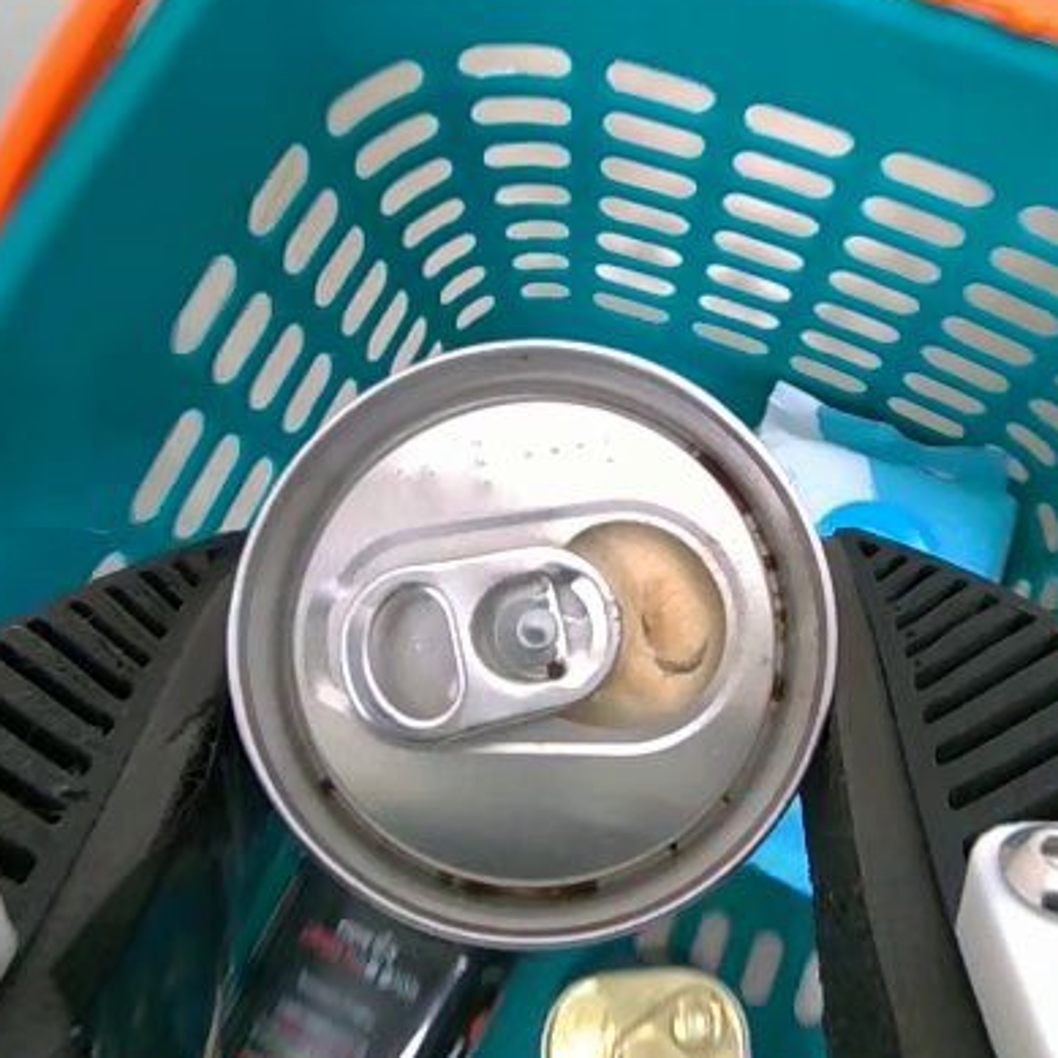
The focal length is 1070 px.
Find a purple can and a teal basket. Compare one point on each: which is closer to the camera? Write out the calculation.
Purple can: at (398, 471), depth ≈ 10.7 cm
Teal basket: at (833, 33), depth ≈ 21.6 cm
Comparison: 10.7 < 21.6
Answer: purple can
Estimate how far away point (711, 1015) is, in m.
0.285
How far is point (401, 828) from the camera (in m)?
0.099
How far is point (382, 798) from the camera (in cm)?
10.0
